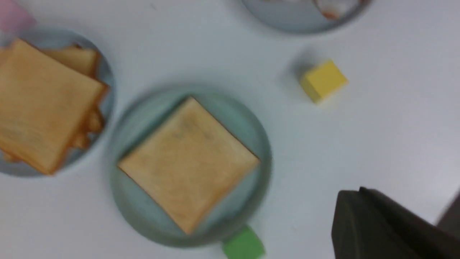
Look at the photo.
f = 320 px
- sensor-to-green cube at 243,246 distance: 338 millimetres
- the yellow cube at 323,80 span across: 44 millimetres
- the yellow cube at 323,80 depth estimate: 356 millimetres
